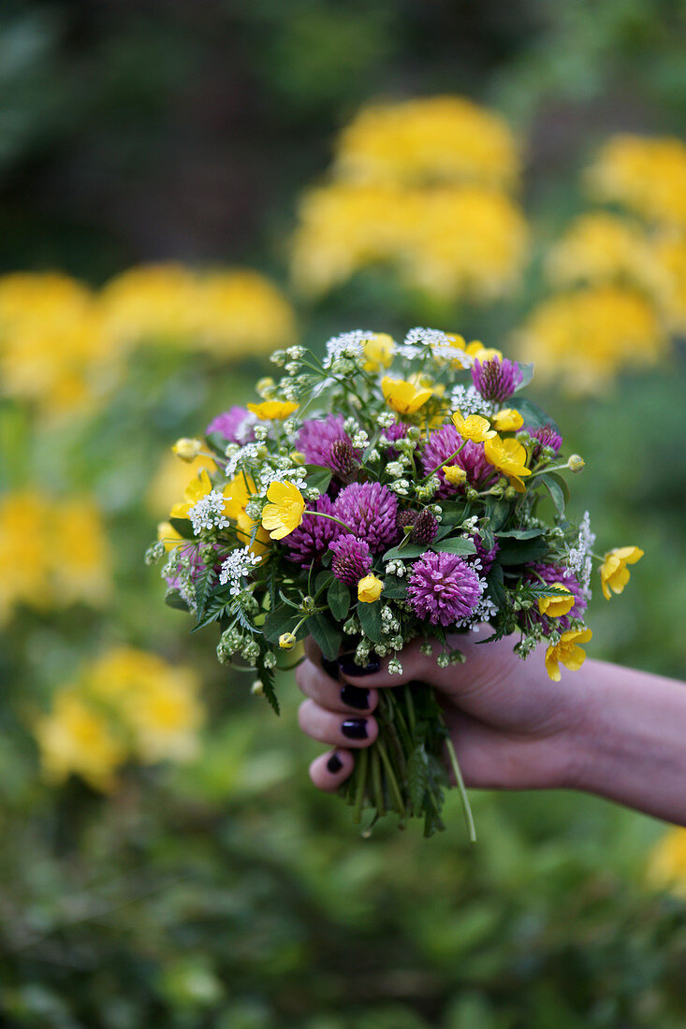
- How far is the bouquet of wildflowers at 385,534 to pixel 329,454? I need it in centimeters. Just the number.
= 3.9
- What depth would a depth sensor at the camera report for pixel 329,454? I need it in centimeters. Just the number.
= 49.4
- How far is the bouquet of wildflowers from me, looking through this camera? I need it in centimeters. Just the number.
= 47.7
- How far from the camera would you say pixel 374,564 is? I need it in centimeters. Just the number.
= 47.9
